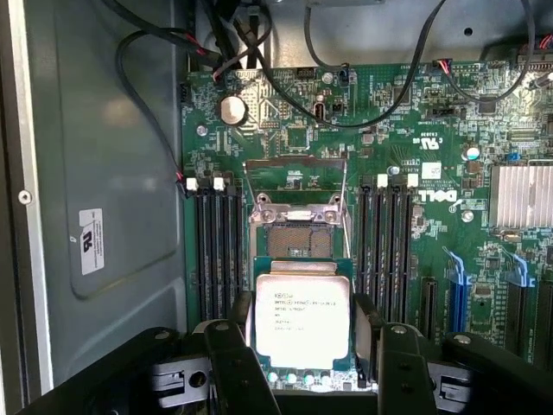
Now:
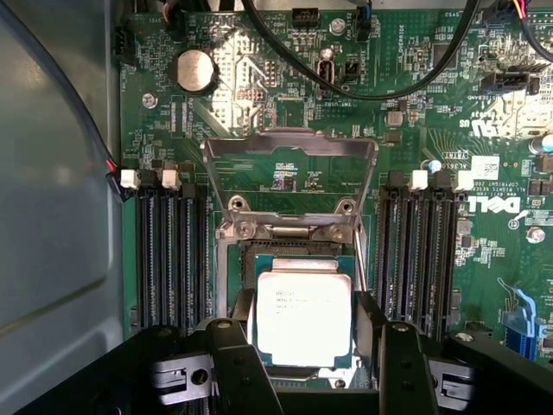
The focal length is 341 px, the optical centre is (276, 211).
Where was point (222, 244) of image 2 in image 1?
[253, 226]
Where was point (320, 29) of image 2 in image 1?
[316, 79]
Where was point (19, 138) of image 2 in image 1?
[138, 163]
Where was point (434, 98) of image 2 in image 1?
[394, 123]
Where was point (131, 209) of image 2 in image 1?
[191, 203]
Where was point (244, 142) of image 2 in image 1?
[267, 162]
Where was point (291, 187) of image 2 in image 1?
[299, 186]
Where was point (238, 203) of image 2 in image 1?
[263, 198]
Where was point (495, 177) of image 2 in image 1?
[438, 177]
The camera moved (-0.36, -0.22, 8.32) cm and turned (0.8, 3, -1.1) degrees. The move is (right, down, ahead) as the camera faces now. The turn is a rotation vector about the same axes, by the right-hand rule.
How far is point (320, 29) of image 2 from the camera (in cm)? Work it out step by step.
In image 1: (316, 79)
Lens distortion: small
Corrected for the turn = (316, 79) rotated by (-0.8, -3, 1.1) degrees = (300, 86)
Shift in y = 86 - 29 = 57 px
Pixels from centre = 86 - 211 = -125 px
Depth = (focal length × move down - pixels from centre × move ahead) / shift = (341 × (-0.22) - (-125) × 8.32) / 57 = (-75.02 - (-1040)) / 57 = 964.98 / 57 = 16.9 cm
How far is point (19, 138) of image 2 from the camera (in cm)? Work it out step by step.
In image 1: (138, 163)
Lens distortion: small
Corrected for the turn = (138, 163) rotated by (-0.8, -3, 1.1) degrees = (118, 164)
Shift in x = 118 - 19 = 99 px
Pixels from centre = 118 - 276 = -158 px
Depth = (focal length × move right - pixels from centre × move ahead) / shift = (341 × (-0.36) - (-158) × 8.32) / 99 = (-122.76 - (-1314.56)) / 99 = 1191.8 / 99 = 12.0 cm
